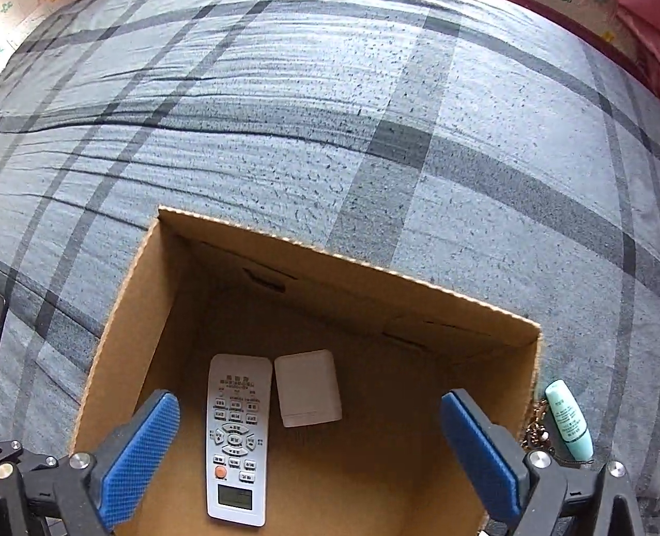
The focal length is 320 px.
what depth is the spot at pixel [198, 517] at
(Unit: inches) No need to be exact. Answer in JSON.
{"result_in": 7}
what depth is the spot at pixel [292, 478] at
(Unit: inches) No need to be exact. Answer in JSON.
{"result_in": 8}
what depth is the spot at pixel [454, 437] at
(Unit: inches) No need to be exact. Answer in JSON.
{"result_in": 4}
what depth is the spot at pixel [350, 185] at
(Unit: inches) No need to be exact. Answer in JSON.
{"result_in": 11}
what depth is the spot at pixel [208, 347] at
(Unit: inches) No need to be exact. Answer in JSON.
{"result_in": 9}
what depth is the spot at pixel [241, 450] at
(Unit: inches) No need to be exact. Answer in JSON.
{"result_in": 8}
